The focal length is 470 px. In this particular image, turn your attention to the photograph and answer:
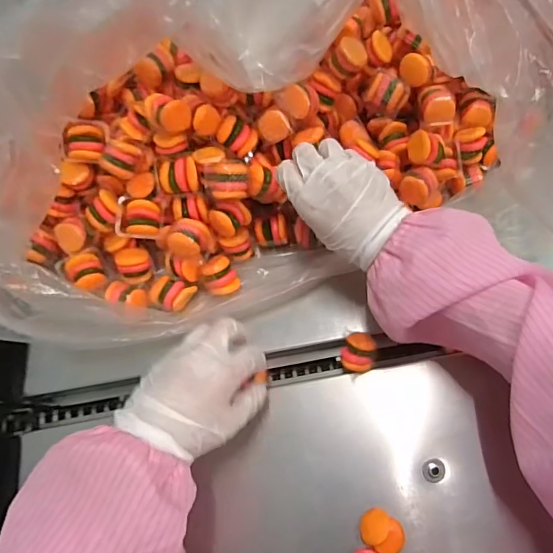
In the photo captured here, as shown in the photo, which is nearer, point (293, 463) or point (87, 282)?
point (293, 463)

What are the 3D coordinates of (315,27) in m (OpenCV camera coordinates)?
(0.036, -0.200, 0.388)

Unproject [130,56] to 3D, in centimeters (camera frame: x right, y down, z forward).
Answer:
(-9.3, -14.8, 35.0)

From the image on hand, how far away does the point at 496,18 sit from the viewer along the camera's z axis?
31.4cm

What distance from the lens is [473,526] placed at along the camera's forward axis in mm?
365

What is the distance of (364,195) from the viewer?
1.215 feet

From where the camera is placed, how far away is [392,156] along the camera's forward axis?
440 millimetres

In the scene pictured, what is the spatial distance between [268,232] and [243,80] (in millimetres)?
140

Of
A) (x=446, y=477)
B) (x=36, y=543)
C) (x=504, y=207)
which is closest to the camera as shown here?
(x=36, y=543)

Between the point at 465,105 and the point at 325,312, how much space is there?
0.257 meters

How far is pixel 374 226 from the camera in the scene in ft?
1.201

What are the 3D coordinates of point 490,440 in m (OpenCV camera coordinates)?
(0.193, 0.148, 0.384)

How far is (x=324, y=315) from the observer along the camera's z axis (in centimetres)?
45.5

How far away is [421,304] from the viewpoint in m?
0.325

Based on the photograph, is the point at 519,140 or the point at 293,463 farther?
the point at 293,463

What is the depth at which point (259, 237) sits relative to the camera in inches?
18.92

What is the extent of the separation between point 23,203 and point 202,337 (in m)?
0.173

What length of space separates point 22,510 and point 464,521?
0.324 meters

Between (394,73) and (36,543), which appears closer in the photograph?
(36,543)

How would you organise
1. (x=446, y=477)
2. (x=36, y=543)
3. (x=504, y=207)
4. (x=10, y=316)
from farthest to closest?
(x=10, y=316), (x=504, y=207), (x=446, y=477), (x=36, y=543)

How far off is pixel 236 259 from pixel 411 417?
0.232 metres

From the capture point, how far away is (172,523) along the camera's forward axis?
0.307 meters

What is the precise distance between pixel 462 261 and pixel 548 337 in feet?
0.257
